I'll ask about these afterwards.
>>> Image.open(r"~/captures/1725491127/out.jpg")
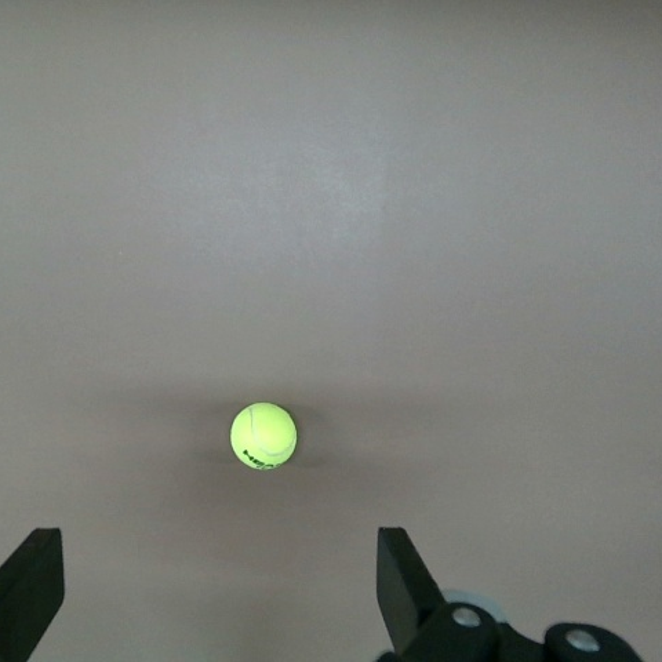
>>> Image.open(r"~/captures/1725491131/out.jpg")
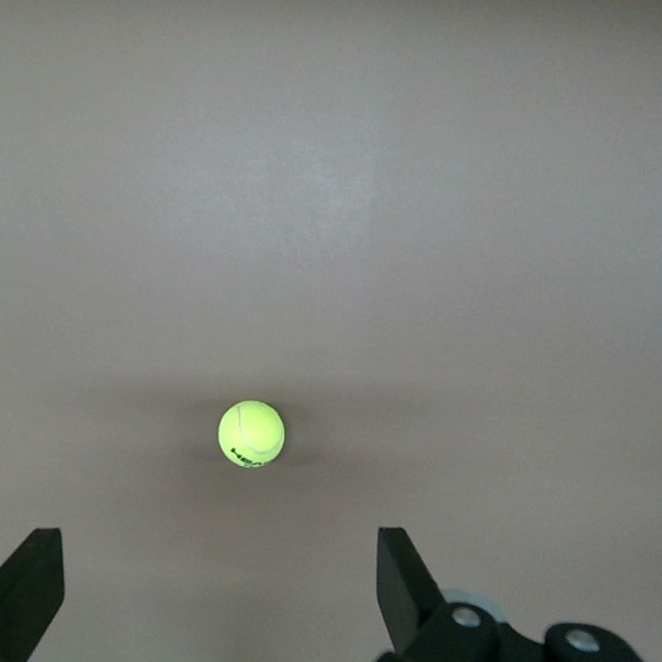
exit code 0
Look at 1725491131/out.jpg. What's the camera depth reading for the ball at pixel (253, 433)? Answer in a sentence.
In camera coordinates, the ball at pixel (253, 433) has a depth of 50.2 centimetres.
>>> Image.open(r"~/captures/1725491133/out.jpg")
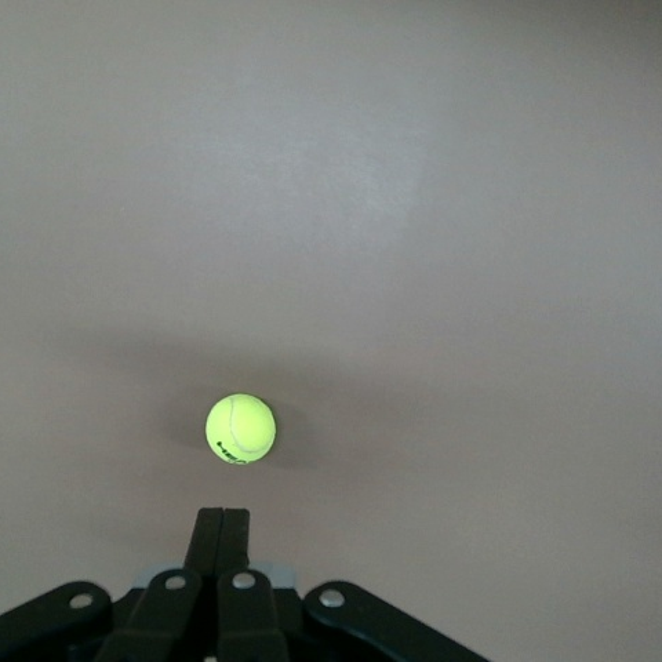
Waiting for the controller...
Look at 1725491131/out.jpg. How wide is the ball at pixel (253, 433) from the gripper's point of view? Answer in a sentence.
Side to side, the width of the ball at pixel (253, 433) is about 6.7 centimetres.
